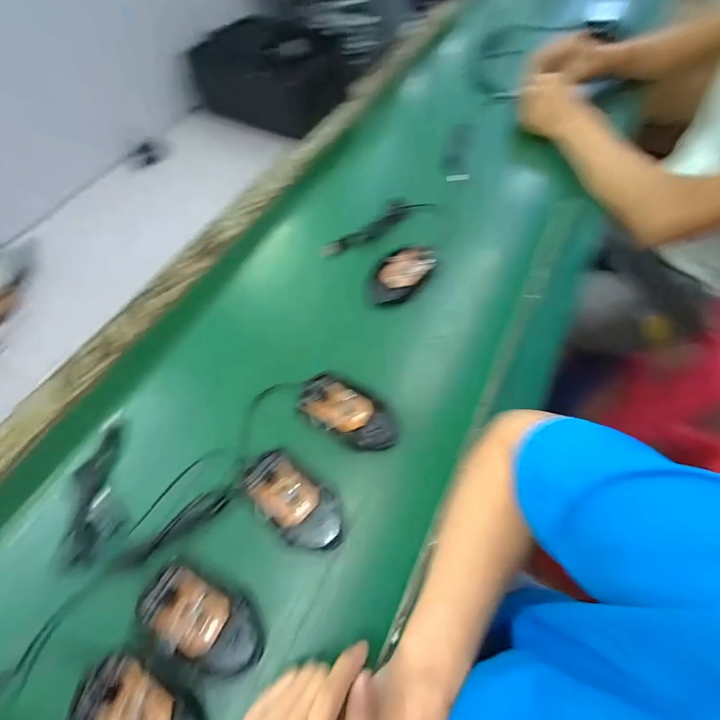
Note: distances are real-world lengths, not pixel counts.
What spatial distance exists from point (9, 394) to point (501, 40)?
1.149 m

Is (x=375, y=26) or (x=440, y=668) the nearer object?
(x=440, y=668)

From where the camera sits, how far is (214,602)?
11.99 inches

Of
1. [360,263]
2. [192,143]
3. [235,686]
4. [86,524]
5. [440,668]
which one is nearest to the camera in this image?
[440,668]

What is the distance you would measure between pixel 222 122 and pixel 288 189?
242 mm

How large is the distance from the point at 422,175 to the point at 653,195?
33.3cm

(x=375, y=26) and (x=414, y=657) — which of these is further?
(x=375, y=26)

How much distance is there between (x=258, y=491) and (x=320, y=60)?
2.526 feet

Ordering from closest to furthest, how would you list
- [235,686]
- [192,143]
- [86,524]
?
[235,686]
[86,524]
[192,143]

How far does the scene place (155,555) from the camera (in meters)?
0.329

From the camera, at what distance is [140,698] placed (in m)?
0.274

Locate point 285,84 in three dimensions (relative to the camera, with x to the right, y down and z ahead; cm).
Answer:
(-13.8, -51.3, 69.9)

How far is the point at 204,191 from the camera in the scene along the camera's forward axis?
67.5cm

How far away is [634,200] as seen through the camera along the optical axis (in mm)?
528

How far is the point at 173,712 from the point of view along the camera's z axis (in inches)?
10.68

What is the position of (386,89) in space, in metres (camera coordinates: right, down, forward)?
(0.053, -0.533, 0.735)

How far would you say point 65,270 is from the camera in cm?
53.3

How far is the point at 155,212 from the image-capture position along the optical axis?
2.069ft

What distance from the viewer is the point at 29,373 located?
481mm

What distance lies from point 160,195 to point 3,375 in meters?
0.368

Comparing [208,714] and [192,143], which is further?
[192,143]

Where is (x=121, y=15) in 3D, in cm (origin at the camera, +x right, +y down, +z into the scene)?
(-38.4, -55.2, 61.0)

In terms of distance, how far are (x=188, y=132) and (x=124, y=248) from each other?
0.256m
